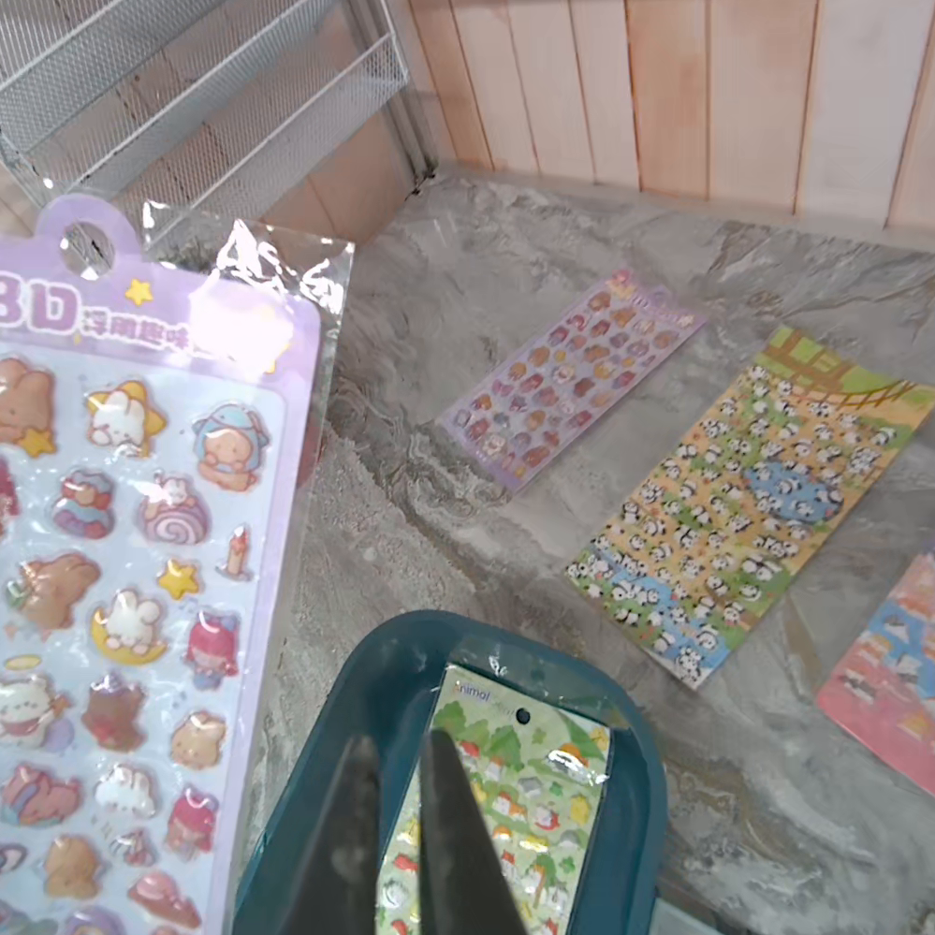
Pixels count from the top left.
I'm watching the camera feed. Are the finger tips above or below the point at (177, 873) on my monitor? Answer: above
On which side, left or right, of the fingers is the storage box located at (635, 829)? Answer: right
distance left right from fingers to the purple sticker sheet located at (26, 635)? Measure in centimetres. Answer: 8.2 centimetres to the left
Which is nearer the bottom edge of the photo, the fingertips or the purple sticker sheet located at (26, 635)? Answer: the fingertips
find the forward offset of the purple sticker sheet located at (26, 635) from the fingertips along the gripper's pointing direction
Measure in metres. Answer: 0.038 metres
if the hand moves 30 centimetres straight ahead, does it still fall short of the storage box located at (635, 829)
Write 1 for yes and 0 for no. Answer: 0
